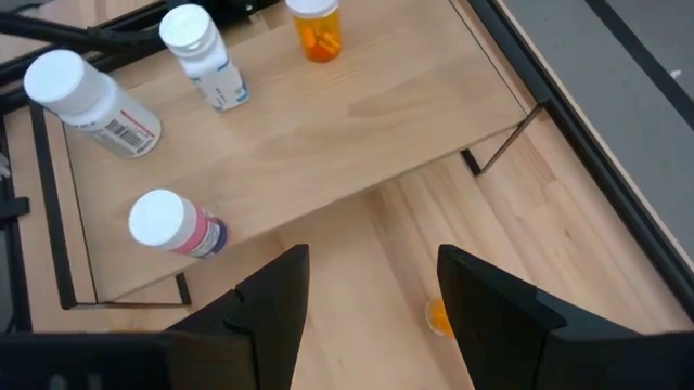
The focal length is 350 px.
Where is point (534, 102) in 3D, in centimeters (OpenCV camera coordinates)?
(16.6, -8.3, 30.4)

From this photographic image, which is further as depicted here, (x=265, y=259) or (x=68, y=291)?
(x=265, y=259)

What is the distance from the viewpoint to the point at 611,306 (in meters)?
0.40

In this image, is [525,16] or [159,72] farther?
[525,16]

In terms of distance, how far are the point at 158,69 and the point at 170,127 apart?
0.26 meters

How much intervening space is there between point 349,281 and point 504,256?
189mm

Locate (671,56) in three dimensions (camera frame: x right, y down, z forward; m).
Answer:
(1.326, -0.571, 1.407)

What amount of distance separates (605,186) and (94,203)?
56.0 cm

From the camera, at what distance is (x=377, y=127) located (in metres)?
0.32

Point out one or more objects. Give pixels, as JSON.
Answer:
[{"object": "small orange bottle", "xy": [438, 315]}]

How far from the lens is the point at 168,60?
0.53m

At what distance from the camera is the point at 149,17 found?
0.54m

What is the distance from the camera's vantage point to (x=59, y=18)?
0.58m

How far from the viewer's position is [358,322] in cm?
41.0

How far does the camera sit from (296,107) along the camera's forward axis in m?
0.33

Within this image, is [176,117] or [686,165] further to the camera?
[686,165]

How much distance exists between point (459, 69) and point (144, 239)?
30.2cm

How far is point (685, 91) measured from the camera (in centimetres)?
135.6
